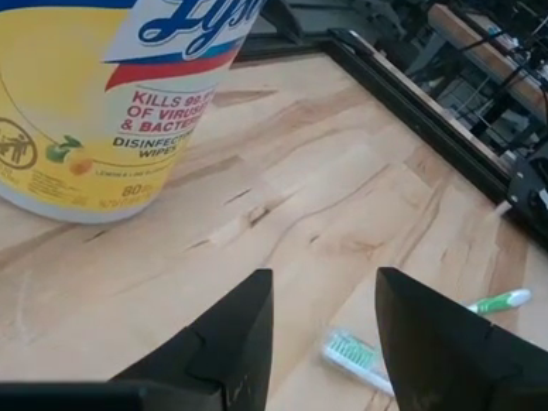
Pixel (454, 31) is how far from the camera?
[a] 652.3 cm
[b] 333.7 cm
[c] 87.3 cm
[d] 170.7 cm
[d]
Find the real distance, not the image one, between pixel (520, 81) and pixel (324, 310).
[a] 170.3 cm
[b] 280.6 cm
[a]
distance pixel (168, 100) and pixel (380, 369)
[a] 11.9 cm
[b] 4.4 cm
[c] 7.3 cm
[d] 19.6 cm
[d]
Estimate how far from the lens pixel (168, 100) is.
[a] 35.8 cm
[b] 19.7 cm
[b]
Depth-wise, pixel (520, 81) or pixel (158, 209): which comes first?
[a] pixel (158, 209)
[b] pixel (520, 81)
[a]
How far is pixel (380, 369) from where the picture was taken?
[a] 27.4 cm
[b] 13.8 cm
[a]
